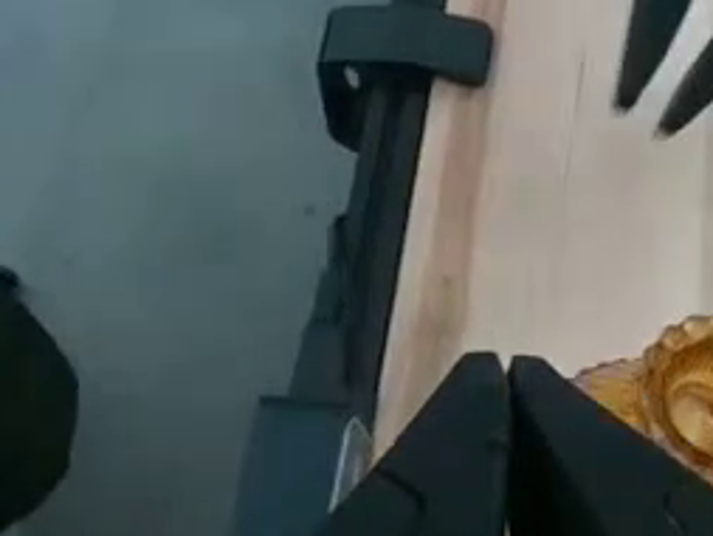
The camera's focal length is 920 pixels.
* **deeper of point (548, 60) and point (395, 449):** point (548, 60)
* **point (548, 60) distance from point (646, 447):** 273 millimetres
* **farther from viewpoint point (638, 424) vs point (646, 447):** point (638, 424)
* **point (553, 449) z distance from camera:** 77 millimetres
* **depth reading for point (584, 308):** 292 millimetres
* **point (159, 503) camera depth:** 1039 millimetres
